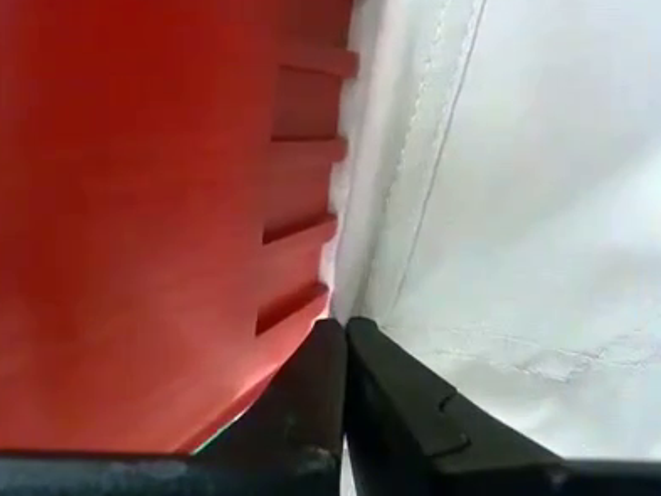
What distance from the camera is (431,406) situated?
7.1cm

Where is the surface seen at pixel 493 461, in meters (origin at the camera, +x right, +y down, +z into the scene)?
(0.017, 0.022, 0.058)

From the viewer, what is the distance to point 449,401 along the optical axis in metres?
0.073

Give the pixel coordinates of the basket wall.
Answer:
(37, 197)

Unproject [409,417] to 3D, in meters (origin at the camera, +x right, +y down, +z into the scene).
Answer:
(0.009, 0.021, 0.067)

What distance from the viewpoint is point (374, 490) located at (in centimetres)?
7.9

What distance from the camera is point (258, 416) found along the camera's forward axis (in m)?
0.066

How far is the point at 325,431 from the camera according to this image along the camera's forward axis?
6.3 cm

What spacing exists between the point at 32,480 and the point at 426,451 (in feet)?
0.133

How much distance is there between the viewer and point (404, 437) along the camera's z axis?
6.5cm

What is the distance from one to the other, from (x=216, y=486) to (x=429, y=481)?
0.030 m

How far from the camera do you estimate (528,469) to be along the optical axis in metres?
0.040

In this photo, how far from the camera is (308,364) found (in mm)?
83
